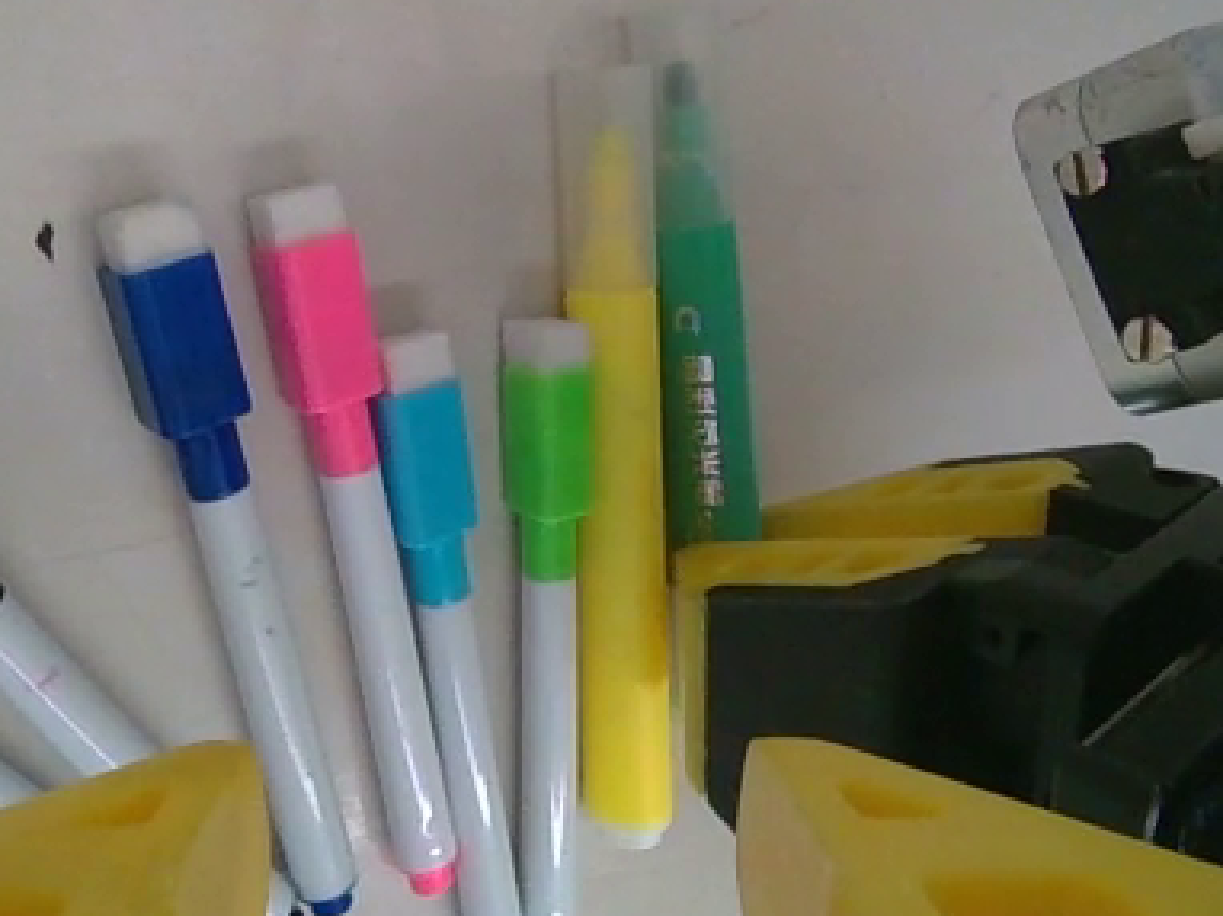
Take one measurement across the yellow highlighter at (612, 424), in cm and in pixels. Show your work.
Physical size ≈ 13.2 cm
Edges: (604, 72), (623, 843)
Size in the image = √((623 − 604)² + (843 − 72)²) = 771 px
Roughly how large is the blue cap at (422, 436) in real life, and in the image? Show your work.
Physical size ≈ 4.2 cm
Edges: (408, 338), (446, 601)
Size in the image = √((446 − 408)² + (601 − 338)²) = 266 px
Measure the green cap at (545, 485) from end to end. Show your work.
Physical size ≈ 4.2 cm
Edges: (545, 321), (545, 578)
Size in the image = 578 − 321 = 257 px
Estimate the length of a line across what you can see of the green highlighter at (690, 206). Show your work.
Physical size ≈ 8.8 cm
Edges: (677, 22), (715, 539)
Size in the image = √((715 − 677)² + (539 − 22)²) = 518 px
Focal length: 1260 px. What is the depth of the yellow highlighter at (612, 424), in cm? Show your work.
Distance = focal length × physical size ÷ size in the image = 1260 × 13.2 ÷ 771 = 21.6 cm
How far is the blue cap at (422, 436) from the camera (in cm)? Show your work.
Distance = focal length × physical size ÷ size in the image = 1260 × 4.2 ÷ 266 = 19.9 cm
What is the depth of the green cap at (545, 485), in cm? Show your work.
Distance = focal length × physical size ÷ size in the image = 1260 × 4.2 ÷ 257 = 20.6 cm
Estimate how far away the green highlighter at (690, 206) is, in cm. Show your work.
Distance = focal length × physical size ÷ size in the image = 1260 × 8.8 ÷ 518 = 21.4 cm
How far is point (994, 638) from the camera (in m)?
0.155
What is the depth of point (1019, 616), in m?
0.152
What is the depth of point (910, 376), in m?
0.260
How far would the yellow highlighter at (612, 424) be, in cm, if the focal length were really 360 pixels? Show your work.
Distance = focal length × physical size ÷ size in the image = 360 × 13.2 ÷ 771 = 6.2 cm
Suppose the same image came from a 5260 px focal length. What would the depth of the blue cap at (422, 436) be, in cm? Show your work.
Distance = focal length × physical size ÷ size in the image = 5260 × 4.2 ÷ 266 = 83.1 cm
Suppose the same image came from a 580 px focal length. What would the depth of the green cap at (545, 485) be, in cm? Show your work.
Distance = focal length × physical size ÷ size in the image = 580 × 4.2 ÷ 257 = 9.5 cm
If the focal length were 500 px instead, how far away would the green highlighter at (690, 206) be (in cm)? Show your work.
Distance = focal length × physical size ÷ size in the image = 500 × 8.8 ÷ 518 = 8.5 cm
